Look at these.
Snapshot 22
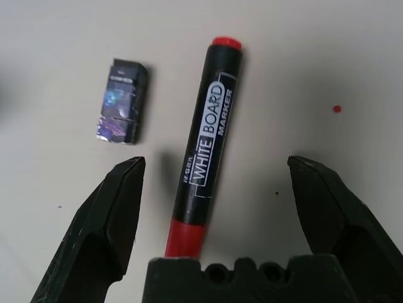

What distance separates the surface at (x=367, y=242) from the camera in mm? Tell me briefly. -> Roughly 73mm.
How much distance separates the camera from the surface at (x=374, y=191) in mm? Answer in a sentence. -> It's about 128mm away.
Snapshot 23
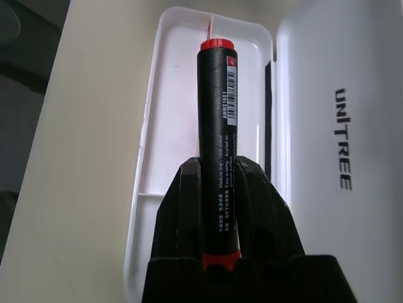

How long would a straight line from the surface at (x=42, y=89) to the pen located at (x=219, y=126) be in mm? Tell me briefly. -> approx 355mm
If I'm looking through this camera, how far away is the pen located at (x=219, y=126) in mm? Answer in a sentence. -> The pen located at (x=219, y=126) sits about 109mm away.
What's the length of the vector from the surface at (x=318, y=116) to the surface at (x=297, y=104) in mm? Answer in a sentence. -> The distance is about 22mm.
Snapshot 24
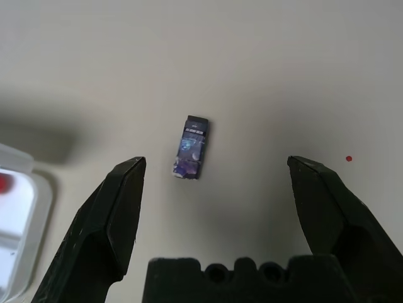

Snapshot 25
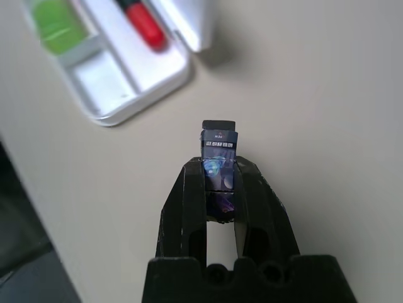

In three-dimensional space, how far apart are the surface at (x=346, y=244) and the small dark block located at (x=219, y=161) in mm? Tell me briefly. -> Just about 122mm.
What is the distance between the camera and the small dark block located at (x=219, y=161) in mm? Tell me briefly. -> Depth: 113mm.
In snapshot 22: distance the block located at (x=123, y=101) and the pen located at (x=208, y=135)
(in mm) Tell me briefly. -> ~46mm
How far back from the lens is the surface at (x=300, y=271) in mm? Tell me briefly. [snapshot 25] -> Maybe 59mm.
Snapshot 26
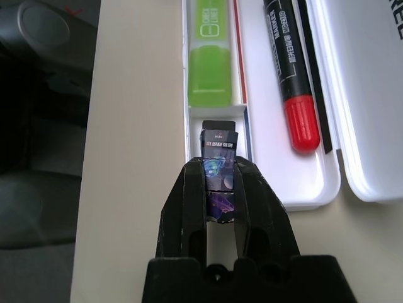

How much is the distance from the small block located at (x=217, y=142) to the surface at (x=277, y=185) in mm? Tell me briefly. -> Looks like 56mm.
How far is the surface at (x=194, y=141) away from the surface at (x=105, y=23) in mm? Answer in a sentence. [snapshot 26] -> It's about 116mm.
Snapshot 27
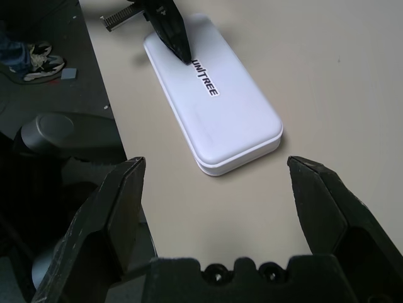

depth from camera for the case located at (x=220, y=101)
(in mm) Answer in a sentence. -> It's roughly 247mm from the lens.
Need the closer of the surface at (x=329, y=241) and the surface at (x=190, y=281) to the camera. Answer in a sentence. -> That would be the surface at (x=190, y=281).
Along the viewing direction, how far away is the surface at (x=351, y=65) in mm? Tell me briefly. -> Looks like 264mm.
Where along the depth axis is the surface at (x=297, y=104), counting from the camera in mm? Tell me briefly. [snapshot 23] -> 165mm, roughly.
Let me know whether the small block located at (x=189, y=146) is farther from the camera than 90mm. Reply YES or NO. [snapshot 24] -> YES
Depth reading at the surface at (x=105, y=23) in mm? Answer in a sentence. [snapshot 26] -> I'd estimate 186mm.
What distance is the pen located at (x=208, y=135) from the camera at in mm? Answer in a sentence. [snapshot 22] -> I'd say 120mm.
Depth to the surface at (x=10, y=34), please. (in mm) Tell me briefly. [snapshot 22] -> Estimated at 145mm.
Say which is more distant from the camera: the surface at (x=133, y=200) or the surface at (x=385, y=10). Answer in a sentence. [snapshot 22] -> The surface at (x=385, y=10) is the more distant one.
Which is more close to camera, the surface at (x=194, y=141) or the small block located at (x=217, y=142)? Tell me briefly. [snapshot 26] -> Closer: the small block located at (x=217, y=142)
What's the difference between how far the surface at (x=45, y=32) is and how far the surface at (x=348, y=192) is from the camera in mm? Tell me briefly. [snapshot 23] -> 209mm behind.
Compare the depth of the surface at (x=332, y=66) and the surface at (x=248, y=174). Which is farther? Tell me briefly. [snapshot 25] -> Farther: the surface at (x=332, y=66)
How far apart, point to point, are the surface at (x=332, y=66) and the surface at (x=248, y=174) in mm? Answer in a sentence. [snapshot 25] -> It comes to 141mm.
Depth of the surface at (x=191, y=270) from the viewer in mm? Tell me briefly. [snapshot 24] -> Roughly 60mm.
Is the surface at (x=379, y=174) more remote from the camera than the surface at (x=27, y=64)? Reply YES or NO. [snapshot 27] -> NO
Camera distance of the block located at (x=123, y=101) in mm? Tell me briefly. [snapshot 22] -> Roughly 125mm from the viewpoint.
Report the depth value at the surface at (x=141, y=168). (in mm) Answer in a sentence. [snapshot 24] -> It's about 118mm away.
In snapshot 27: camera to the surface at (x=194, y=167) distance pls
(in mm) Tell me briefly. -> About 243mm from the camera.
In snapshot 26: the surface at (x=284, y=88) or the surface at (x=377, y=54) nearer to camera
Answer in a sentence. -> The surface at (x=377, y=54) is the nearer one.
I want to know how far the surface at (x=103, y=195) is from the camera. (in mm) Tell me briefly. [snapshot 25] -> 177mm.
